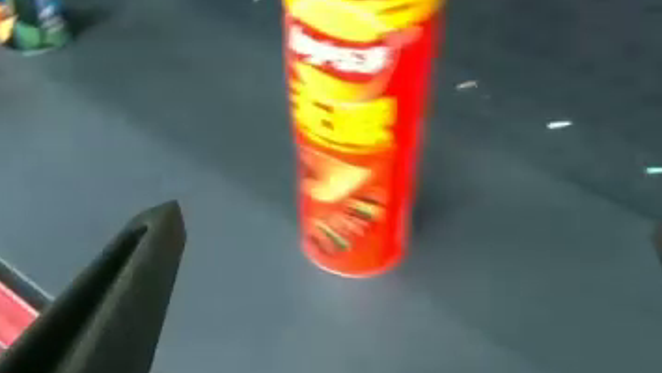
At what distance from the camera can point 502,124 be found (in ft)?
1.455

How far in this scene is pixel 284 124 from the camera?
46.5 cm

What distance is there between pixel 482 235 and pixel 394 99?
161 millimetres

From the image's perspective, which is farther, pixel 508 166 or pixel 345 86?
pixel 508 166

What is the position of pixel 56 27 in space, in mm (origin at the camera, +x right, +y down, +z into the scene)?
(-220, -127, 521)

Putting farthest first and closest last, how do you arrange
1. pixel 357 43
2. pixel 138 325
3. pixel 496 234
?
1. pixel 496 234
2. pixel 357 43
3. pixel 138 325

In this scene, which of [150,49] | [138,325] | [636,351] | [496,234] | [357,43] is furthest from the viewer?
[150,49]

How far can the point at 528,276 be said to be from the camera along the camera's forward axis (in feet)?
1.207

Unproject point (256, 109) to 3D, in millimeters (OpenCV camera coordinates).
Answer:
(-56, -58, 477)

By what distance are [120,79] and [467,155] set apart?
0.909 ft

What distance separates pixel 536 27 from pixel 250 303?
0.249m

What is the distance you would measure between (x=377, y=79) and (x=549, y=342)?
190mm

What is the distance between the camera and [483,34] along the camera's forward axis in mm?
418

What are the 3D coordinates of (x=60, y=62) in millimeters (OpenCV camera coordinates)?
(-216, -98, 516)

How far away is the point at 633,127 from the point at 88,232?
13.79 inches

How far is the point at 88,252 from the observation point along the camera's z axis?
376 mm

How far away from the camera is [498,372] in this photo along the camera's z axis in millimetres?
323

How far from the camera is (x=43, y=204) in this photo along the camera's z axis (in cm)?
40.5

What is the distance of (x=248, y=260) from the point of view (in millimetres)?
375

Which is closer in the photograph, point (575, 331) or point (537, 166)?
point (575, 331)

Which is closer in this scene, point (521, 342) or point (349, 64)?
point (349, 64)

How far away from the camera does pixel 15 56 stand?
523 mm

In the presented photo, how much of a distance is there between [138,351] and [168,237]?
0.99 inches
